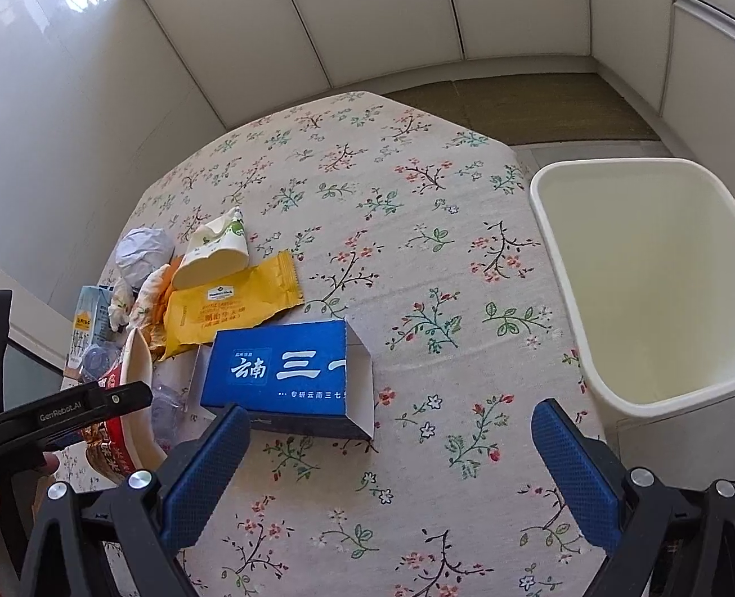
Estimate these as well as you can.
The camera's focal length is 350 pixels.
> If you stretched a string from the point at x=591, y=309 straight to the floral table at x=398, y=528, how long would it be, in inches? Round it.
13
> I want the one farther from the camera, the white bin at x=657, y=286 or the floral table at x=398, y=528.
white bin
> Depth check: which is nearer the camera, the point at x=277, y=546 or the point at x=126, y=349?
point at x=277, y=546
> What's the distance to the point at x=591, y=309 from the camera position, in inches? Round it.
14
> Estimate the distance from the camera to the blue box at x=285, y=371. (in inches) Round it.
8
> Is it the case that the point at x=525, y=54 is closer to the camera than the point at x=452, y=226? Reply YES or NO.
NO.
